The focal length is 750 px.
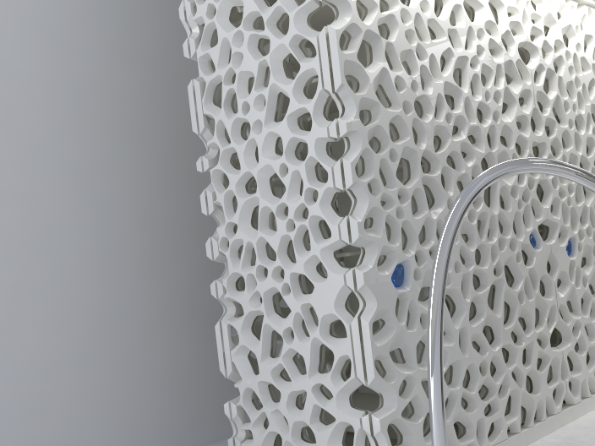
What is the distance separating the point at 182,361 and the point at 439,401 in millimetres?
3299

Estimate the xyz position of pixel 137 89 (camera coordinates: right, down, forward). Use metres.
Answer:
(-1.19, -0.99, 5.66)

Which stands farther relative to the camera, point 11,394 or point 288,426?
point 11,394

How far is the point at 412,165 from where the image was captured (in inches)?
166

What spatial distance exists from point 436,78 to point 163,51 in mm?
2371

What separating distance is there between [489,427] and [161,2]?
3956 millimetres

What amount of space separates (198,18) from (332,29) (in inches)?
44.3

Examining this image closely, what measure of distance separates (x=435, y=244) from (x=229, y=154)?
1.34 metres

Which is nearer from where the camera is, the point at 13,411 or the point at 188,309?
the point at 13,411

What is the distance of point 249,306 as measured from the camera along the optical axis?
4402 mm

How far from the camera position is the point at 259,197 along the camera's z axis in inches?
169

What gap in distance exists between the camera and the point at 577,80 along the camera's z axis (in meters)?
5.78

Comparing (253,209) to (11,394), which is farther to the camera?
(11,394)

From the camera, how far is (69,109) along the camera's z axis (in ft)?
17.3

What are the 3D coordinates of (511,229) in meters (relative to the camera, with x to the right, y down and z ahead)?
(1.40, 0.04, 4.83)

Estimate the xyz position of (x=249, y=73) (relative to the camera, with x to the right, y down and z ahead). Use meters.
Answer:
(-0.27, -0.85, 4.32)

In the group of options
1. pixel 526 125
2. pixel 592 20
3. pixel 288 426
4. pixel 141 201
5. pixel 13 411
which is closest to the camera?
pixel 288 426

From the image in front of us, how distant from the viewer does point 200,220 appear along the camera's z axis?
5.93m

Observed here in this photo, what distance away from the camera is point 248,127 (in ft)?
16.2

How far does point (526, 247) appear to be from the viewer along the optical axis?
499 cm

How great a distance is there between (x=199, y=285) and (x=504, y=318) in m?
2.36

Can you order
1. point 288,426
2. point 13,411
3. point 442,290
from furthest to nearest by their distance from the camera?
point 13,411, point 288,426, point 442,290

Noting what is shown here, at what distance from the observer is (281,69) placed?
4165 mm
